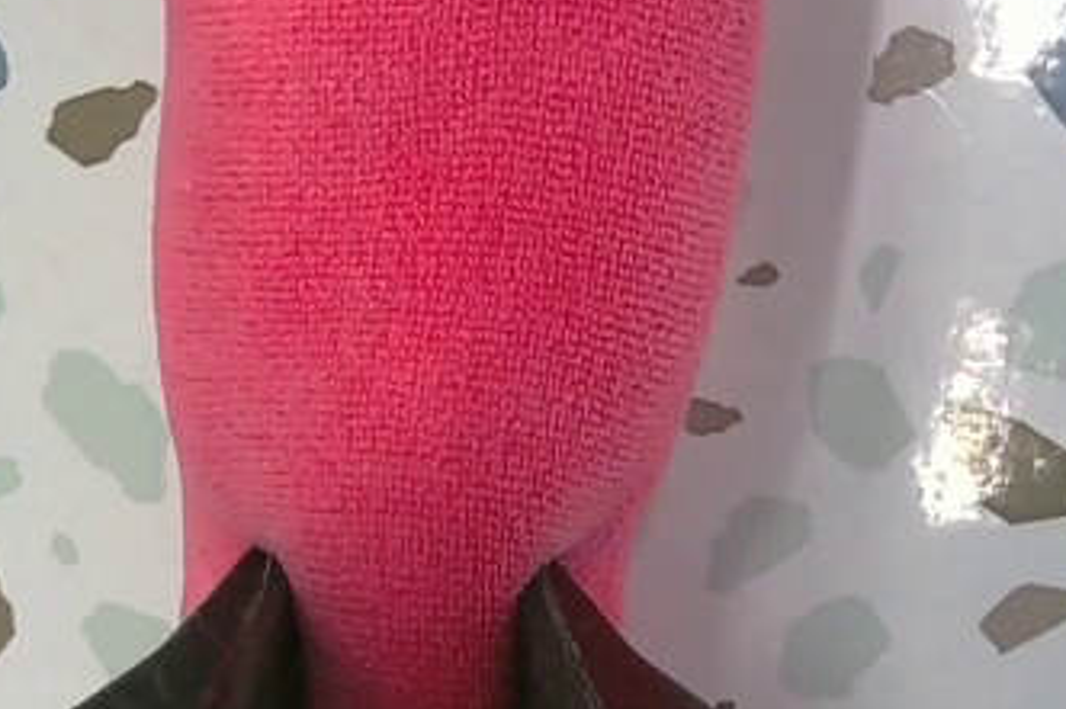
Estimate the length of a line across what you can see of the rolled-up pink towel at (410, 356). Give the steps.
Physical size ≈ 5.7 cm
Edges: (162, 356), (701, 356)
Size in the image = 701 − 162 = 539 px
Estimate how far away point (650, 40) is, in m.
0.12
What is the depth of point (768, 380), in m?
0.17
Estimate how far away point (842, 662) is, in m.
0.17
